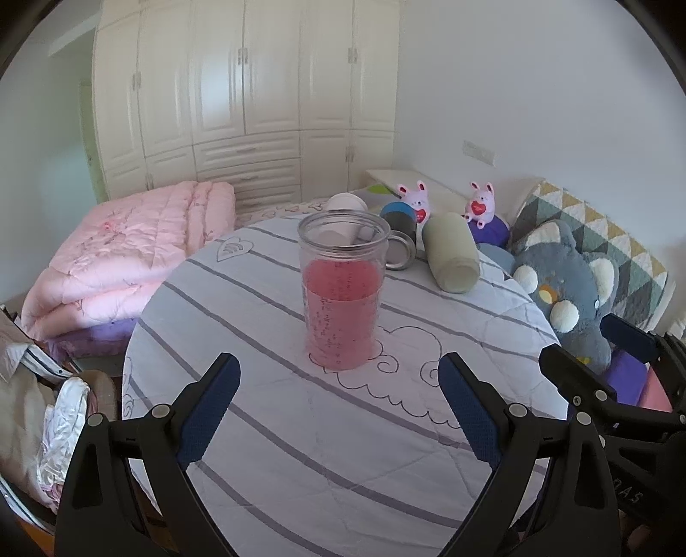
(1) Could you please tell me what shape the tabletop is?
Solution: Rounded
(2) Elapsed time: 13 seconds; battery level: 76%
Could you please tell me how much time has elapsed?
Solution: The elapsed time is 13 seconds.
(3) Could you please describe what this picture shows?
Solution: A gripper faces a cloth-covered table holding a clear measuring cup of pink liquid and other items, in a room with white cabinets, pink bedding and a plush toy.
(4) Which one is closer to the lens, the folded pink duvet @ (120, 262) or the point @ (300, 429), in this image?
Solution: The point @ (300, 429) is closer.
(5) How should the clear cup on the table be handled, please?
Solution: Keep it upright and grip gently.
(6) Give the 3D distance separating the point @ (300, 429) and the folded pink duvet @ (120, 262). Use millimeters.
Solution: About 817 mm, straight-line.
